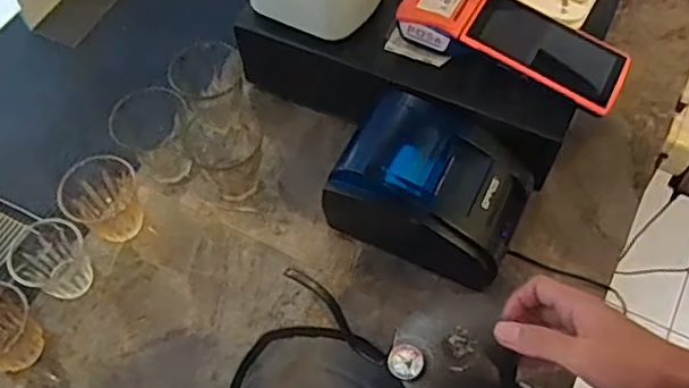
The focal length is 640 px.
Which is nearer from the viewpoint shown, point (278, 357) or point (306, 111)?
point (278, 357)

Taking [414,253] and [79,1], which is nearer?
[414,253]

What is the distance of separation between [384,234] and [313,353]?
131 mm

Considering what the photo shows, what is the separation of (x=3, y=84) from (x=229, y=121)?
1.007 feet

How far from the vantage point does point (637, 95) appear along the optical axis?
73.7 centimetres

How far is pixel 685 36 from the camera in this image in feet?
2.643

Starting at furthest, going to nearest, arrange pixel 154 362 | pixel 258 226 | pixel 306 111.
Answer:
1. pixel 306 111
2. pixel 258 226
3. pixel 154 362

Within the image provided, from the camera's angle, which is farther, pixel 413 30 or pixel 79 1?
pixel 79 1

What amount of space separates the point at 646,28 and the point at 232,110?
1.710ft

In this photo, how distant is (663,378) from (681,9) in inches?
23.10

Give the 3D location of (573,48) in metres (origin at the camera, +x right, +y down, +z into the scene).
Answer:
(0.227, -0.144, 0.641)

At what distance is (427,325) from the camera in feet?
1.540

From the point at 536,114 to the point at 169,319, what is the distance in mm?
406

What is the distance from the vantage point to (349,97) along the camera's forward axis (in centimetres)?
70.9

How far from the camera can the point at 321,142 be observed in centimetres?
74.9

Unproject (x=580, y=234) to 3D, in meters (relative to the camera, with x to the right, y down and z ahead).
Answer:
(0.242, 0.041, 0.660)

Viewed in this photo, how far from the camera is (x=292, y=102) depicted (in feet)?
2.470

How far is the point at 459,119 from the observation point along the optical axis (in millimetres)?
615

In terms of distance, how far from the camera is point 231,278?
2.096 feet

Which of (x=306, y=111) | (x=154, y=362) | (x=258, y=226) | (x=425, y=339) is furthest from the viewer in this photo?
(x=306, y=111)

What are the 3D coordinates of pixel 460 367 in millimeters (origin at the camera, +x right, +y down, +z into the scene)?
(81, 121, 447)

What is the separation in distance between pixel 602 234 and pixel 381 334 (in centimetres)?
25.4

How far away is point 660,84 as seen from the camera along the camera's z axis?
75.6cm
